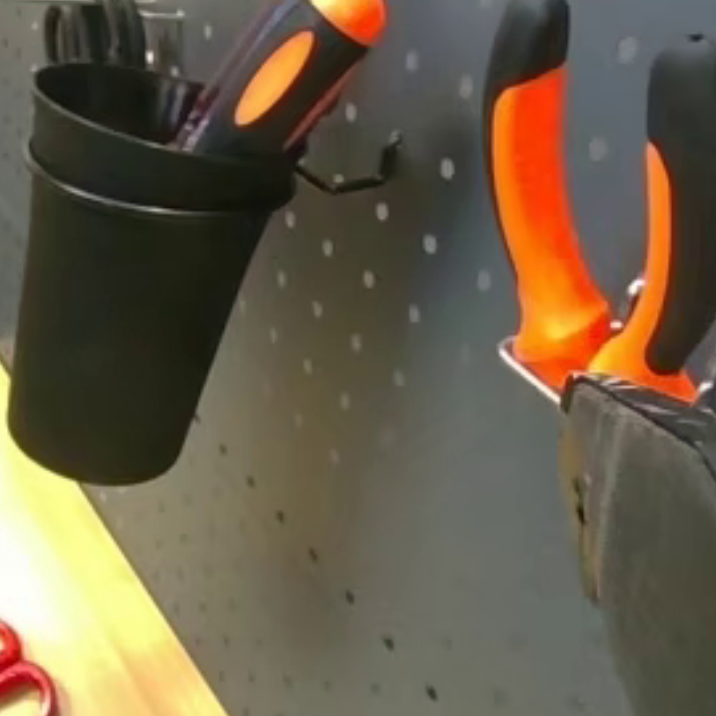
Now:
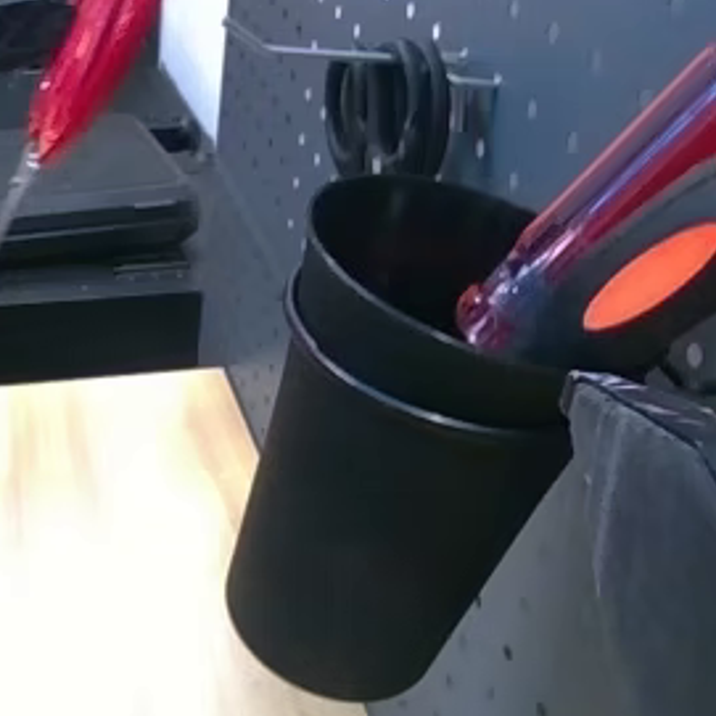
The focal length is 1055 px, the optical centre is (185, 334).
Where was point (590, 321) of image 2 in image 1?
[239, 118]
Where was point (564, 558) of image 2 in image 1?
[277, 382]
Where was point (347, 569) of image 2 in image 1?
[99, 361]
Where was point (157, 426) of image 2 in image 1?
out of view
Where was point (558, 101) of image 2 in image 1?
[224, 18]
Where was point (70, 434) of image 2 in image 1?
out of view
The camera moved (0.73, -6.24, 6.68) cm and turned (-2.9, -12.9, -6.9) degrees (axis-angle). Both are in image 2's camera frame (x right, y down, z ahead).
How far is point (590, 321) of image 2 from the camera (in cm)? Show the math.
Same point in image 1: (239, 118)
Lens distortion: small
Without the rotation = (239, 118) rotated by (2.9, 12.9, 6.9) degrees = (517, 75)
Disparity in y = 75 − 321 = -246 px
Pixels from centre = 75 − 334 = -259 px
Depth = (focal length × move down − pixels from centre × move ahead) ÷ disparity = (1055 × (-6.24) − (-259) × 6.68) ÷ (-246) = (-6583.2 − (-1730.12)) ÷ (-246) = -4853.08 ÷ (-246) = 19.7 cm
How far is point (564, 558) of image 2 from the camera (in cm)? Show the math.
Same point in image 1: (277, 382)
Lens distortion: small
Without the rotation = (277, 382) rotated by (2.9, 12.9, 6.9) degrees = (521, 355)
Disparity in y = 355 − 558 = -203 px
Pixels from centre = 355 − 334 = 21 px
Depth = (focal length × move down − pixels from centre × move ahead) ÷ disparity = (1055 × (-6.24) − 21 × 6.68) ÷ (-203) = (-6583.2 − 140.28) ÷ (-203) = -6723.48 ÷ (-203) = 33.1 cm
